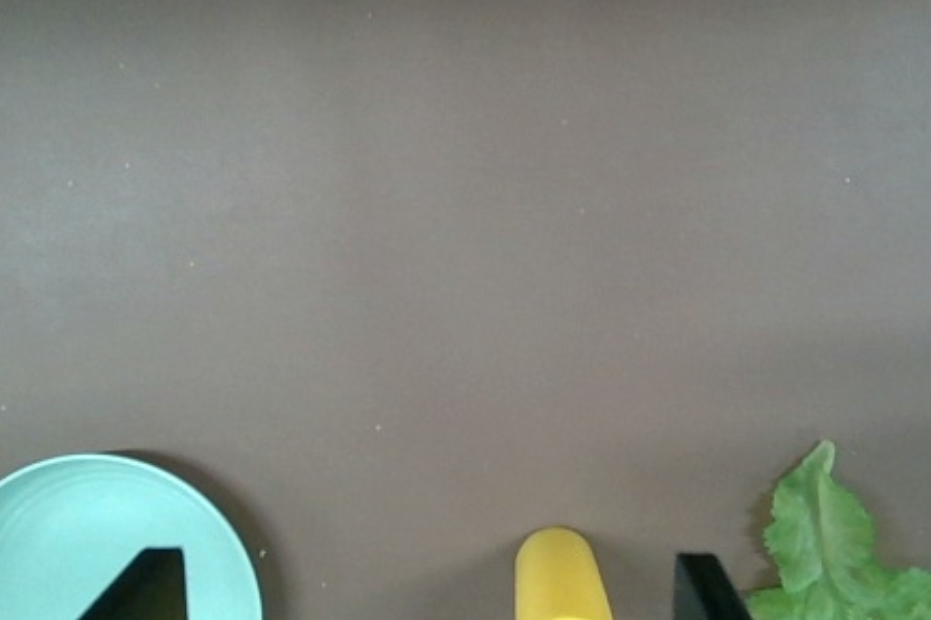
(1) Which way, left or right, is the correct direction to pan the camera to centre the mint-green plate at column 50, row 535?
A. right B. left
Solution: B
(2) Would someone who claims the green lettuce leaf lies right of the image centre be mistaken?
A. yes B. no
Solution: B
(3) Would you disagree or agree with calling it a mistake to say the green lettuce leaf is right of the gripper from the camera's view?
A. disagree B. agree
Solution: A
